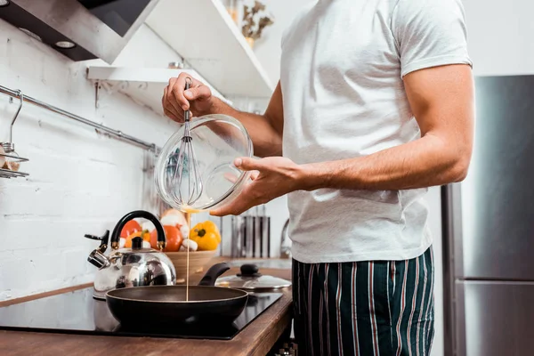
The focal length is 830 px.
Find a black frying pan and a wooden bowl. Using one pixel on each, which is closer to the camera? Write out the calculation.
Black frying pan: at (175, 303), depth ≈ 139.1 cm
Wooden bowl: at (194, 262), depth ≈ 221.8 cm
Depths: 139.1 < 221.8
Closer: black frying pan
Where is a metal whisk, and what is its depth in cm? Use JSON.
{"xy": [186, 166], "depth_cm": 166.3}
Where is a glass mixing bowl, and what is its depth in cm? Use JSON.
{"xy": [209, 161], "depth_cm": 170.1}
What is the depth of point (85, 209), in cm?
208.7
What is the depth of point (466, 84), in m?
1.556
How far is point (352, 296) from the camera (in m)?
1.613
